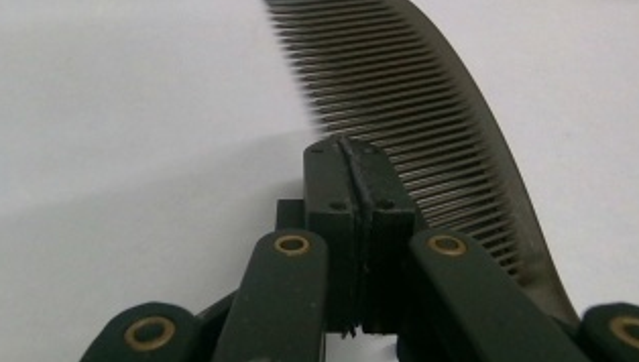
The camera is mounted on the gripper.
Measured from the camera, the point at [393, 59] is 4.9 inches away.
Measured from the camera, the dark comb at [414, 100] is 4.7 inches away.
Measured from the camera, the point at [47, 238] is 3.5 inches away.
Measured from the camera, the point at [342, 80] is 4.6 inches away.
